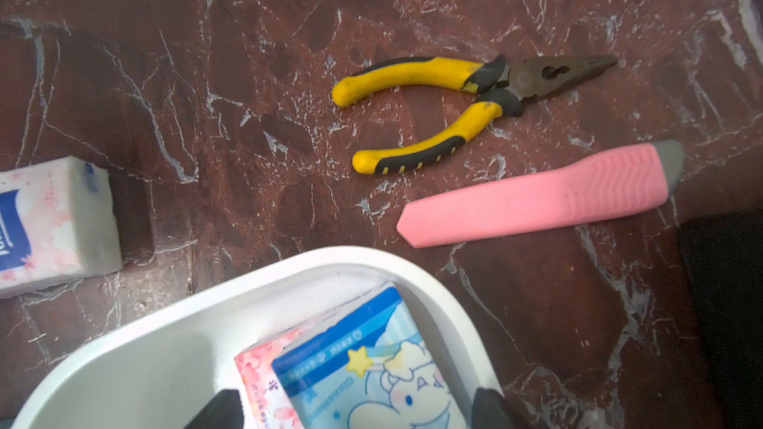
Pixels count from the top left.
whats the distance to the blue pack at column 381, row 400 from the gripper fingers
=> 1.7 centimeters
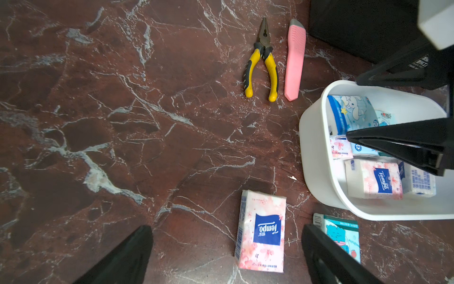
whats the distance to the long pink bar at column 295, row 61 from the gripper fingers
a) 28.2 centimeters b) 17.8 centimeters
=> a)
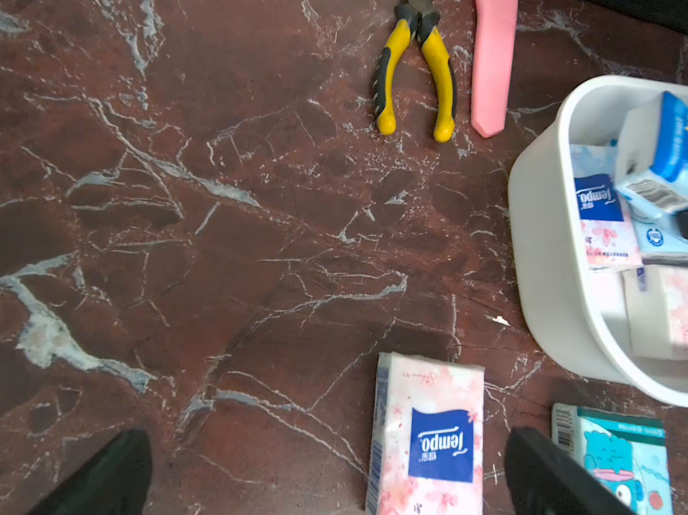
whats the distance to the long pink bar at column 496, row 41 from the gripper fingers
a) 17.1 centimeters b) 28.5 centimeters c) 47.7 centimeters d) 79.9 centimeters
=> b)
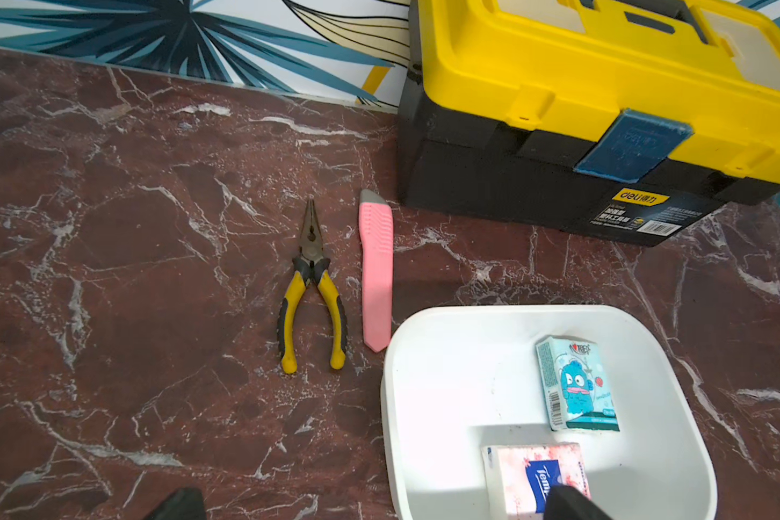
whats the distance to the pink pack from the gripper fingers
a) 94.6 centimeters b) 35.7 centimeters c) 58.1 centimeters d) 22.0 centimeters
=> d)
